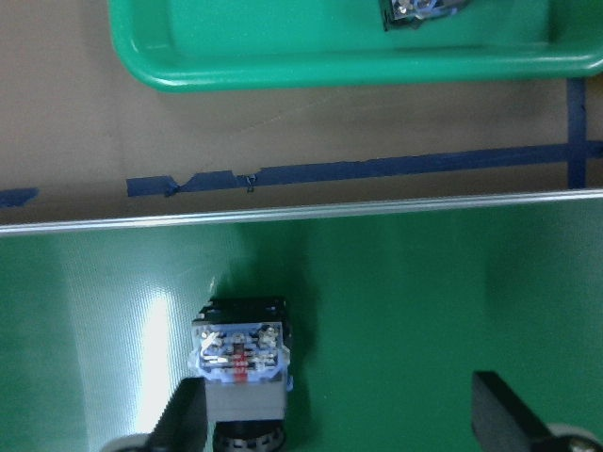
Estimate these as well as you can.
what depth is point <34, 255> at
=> About 17.9 cm from the camera.
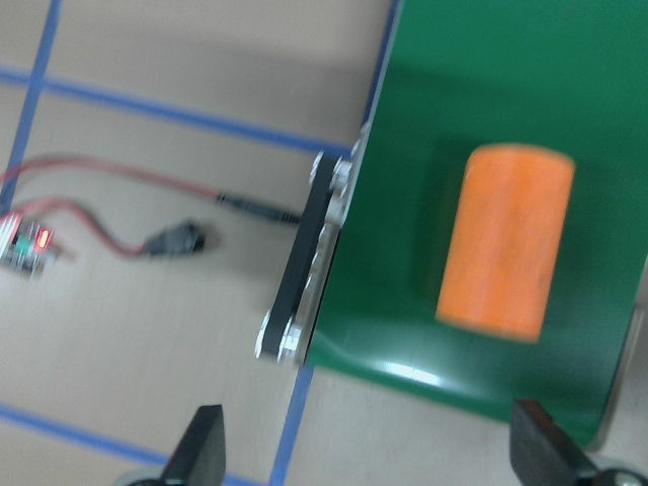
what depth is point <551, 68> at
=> About 23.4 cm from the camera.
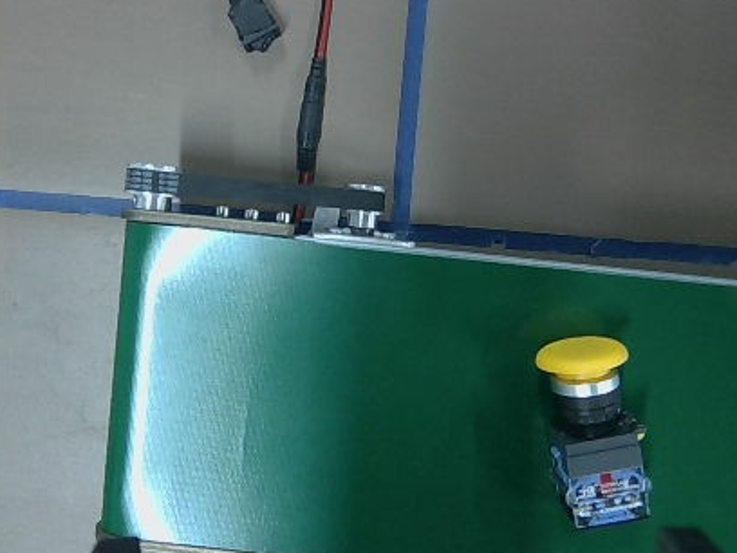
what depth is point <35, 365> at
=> About 45.7 cm from the camera.
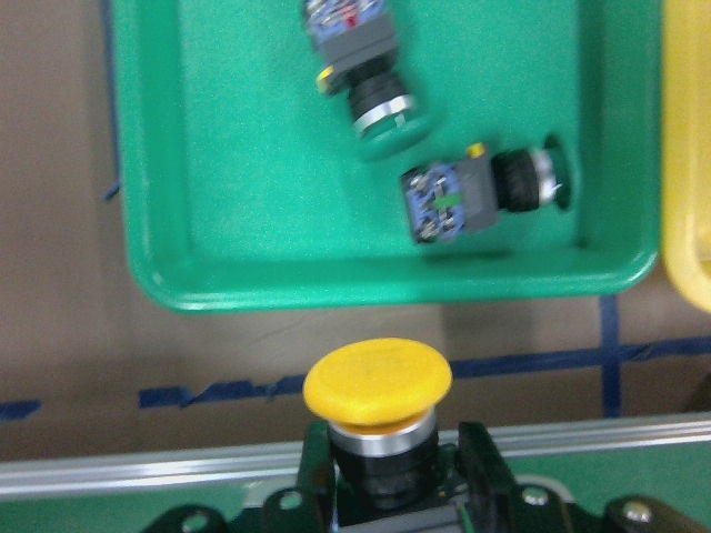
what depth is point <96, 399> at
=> About 30.5 cm from the camera.
